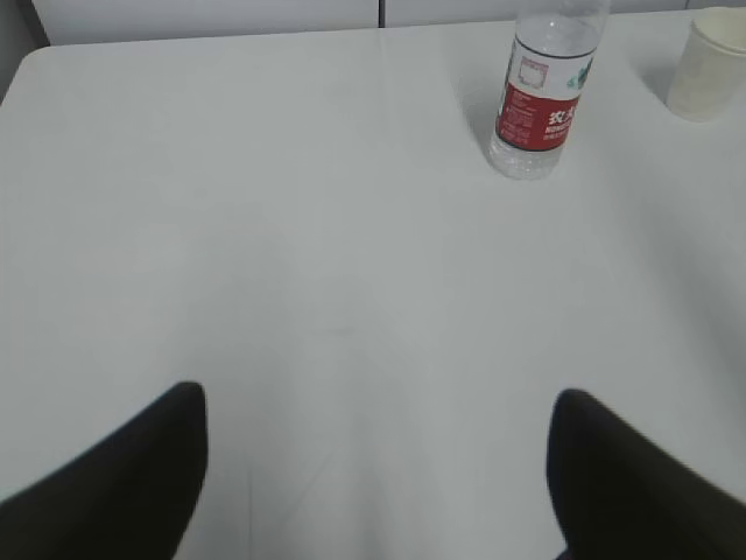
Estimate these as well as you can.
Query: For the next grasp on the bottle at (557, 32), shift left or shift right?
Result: Right
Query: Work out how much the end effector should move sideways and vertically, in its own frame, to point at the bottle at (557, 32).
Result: 11.8 cm right and 7.7 cm up
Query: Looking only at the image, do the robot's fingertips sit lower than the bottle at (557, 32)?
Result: Yes
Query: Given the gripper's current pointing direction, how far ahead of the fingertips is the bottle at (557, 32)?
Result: 31.3 cm
